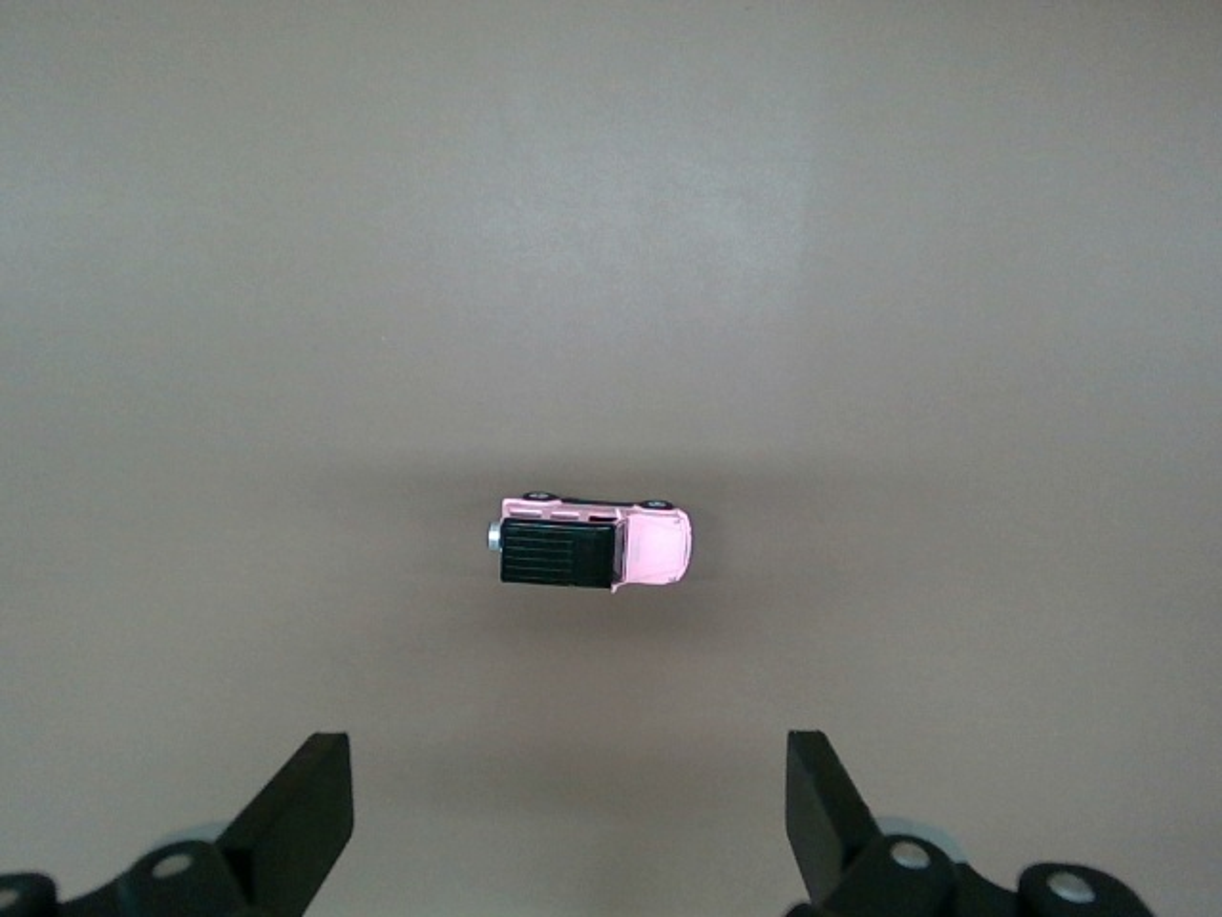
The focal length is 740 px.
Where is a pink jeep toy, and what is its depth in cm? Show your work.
Position in the image: (554, 539)
Opposite edges: (489, 534), (690, 550)
Apparent size = sqrt((690 - 489)^2 + (550 - 534)^2) = 202 px
Real size: about 12.9 cm
Depth = focal length * real size / apparent size = 740 * 12.9 / 202 = 47.3 cm
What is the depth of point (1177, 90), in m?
0.461
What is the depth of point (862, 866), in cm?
10.4
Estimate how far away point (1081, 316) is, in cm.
48.5
